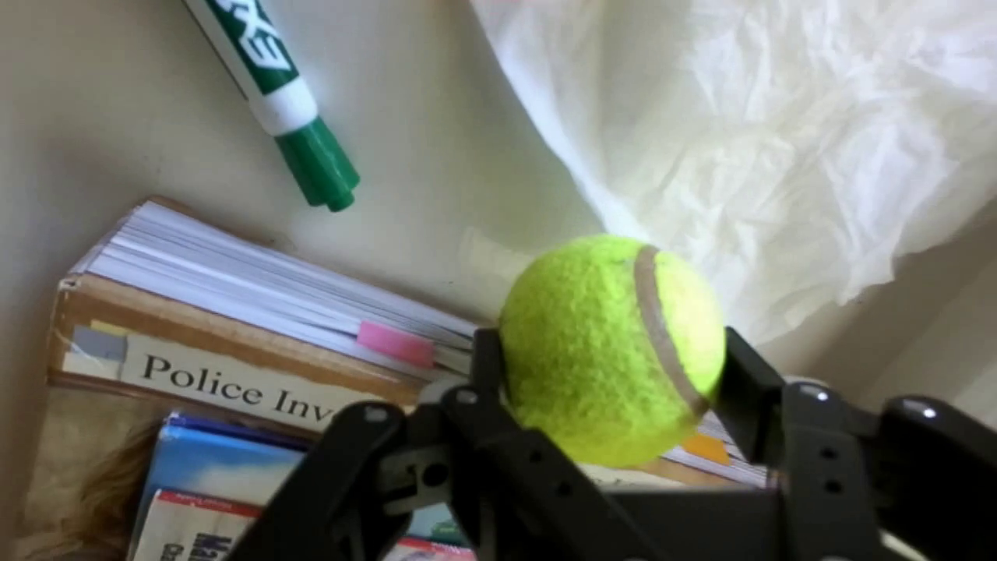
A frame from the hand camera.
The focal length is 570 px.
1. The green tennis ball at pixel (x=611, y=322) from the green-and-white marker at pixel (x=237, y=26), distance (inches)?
It comes to 4.8 inches.
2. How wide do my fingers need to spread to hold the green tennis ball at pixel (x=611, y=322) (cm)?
Probably around 5.5 centimetres.
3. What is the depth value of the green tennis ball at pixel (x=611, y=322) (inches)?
Close to 5.3 inches.
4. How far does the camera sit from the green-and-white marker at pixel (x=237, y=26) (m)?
Looks like 0.147 metres.
